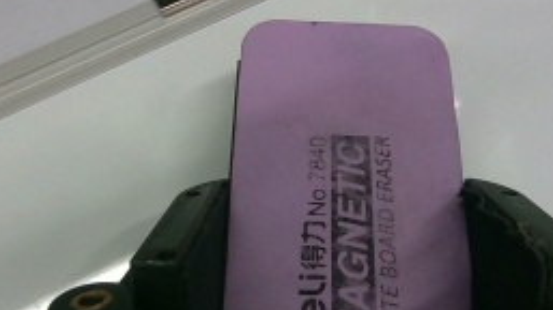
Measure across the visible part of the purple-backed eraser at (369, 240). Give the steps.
Physical size ≈ 4.4 cm
Edges: (231, 240), (465, 240)
Apparent size = 465 - 231 = 234 px
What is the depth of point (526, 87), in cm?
14.4
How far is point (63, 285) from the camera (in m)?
0.121
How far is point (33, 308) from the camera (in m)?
0.118
